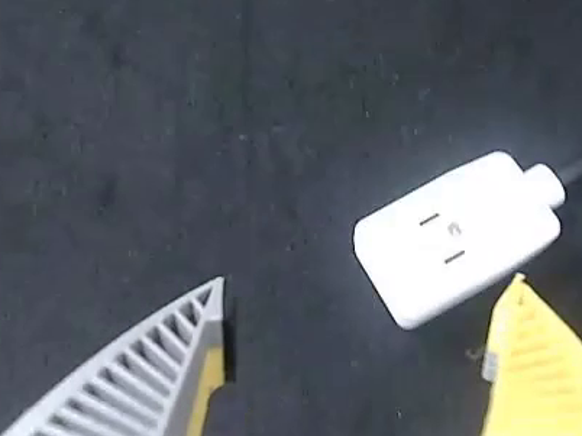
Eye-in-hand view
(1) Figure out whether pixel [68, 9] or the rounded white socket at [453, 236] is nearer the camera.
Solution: the rounded white socket at [453, 236]
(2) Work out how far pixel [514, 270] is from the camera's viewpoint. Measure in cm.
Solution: 19.0 cm
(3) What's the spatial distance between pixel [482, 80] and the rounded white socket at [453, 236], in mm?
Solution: 57 mm
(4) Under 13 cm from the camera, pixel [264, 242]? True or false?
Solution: false
